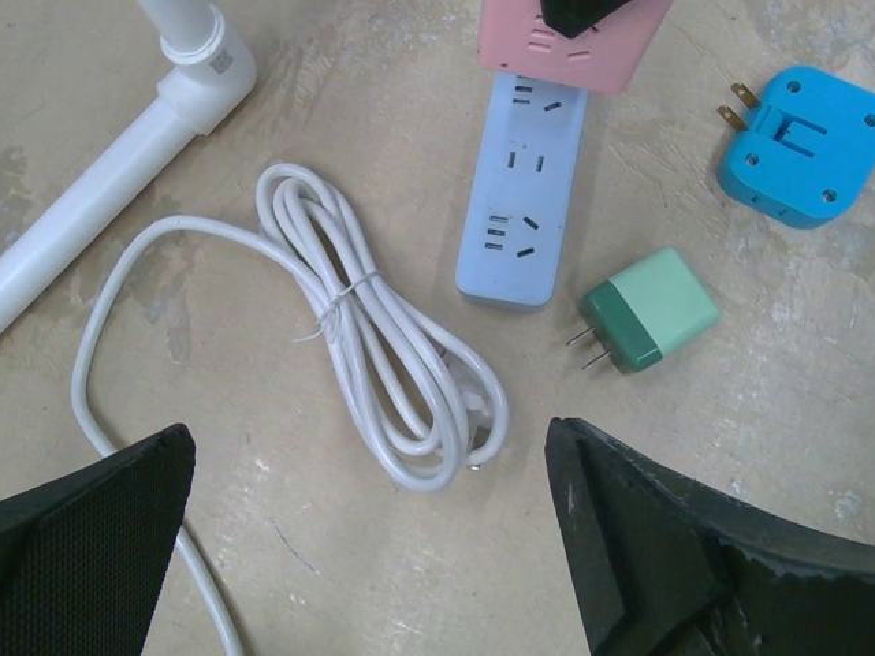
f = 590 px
To give the plug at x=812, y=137 more sideways clearance from the power strip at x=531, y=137, which way should the plug be slid in the image, left or right?
Right

With pixel x growing to the right, is the gripper's x-coordinate smaller or larger than the plug's in the camera image?
Smaller

